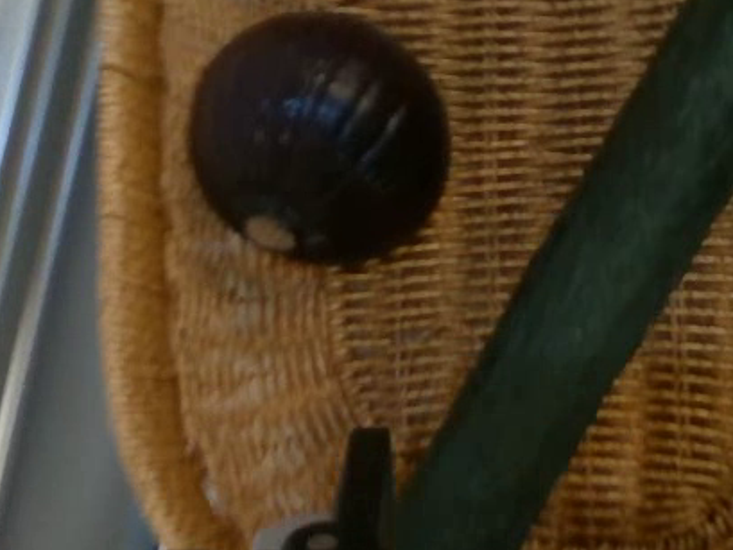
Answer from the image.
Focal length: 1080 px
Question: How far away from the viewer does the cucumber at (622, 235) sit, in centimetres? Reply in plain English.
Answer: The estimated depth of the cucumber at (622, 235) from the camera is 28.9 centimetres.

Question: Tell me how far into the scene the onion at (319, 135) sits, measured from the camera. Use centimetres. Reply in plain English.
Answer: The onion at (319, 135) lies at roughly 30.6 centimetres from the camera.

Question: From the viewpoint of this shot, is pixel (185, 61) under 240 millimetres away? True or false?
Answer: False

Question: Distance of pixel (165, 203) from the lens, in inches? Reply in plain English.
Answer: In this image, the depth of pixel (165, 203) is roughly 13.8 inches.

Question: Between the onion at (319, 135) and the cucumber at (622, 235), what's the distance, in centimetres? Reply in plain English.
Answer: A string stretched from the onion at (319, 135) to the cucumber at (622, 235) would measure 8.9 centimetres.

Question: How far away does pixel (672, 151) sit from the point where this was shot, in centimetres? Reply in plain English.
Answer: The estimated depth of pixel (672, 151) from the camera is 29.2 centimetres.

